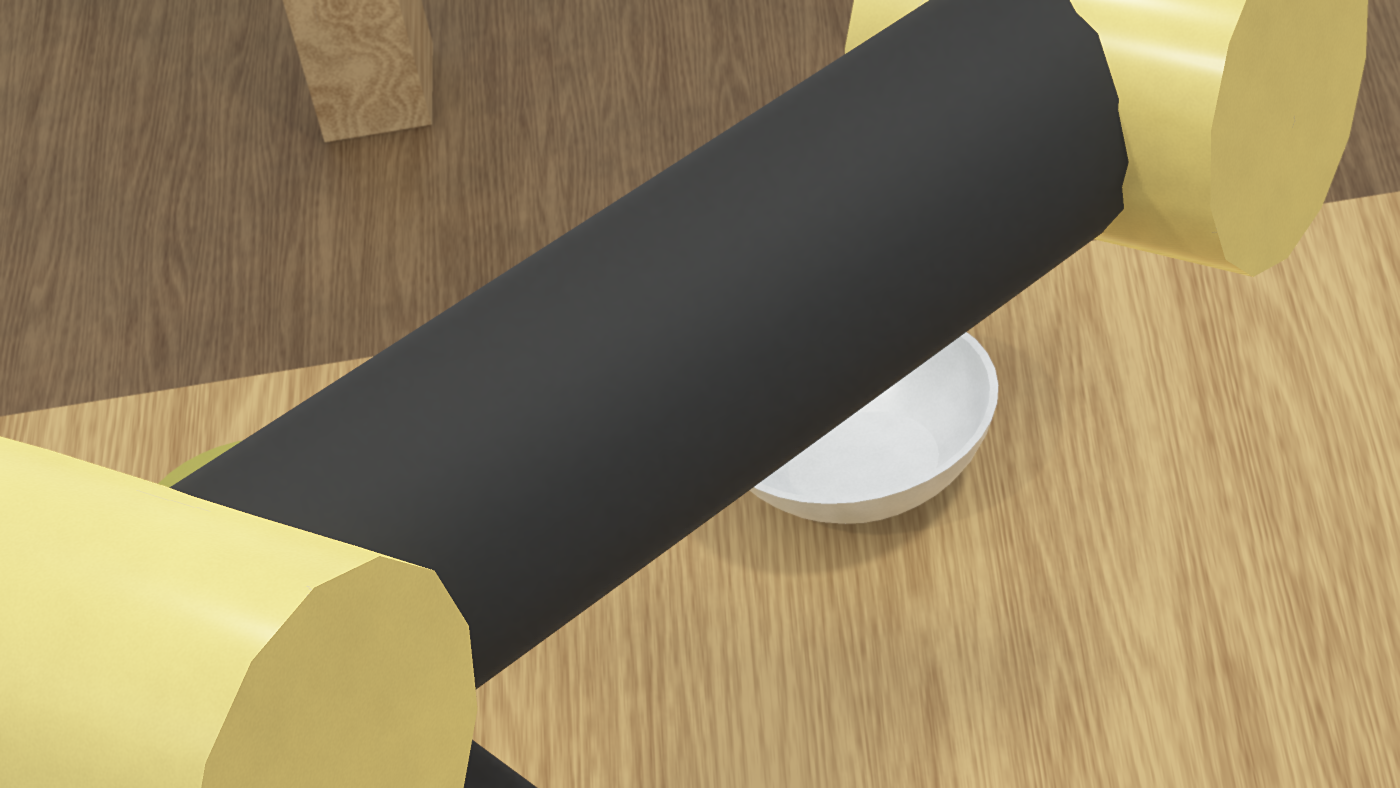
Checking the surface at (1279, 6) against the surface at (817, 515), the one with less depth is the surface at (1279, 6).
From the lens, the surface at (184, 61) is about 2.80 m away.
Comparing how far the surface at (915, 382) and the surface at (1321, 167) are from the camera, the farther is the surface at (915, 382).
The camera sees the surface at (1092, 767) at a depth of 1.29 m.
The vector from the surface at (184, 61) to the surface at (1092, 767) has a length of 1.63 m.
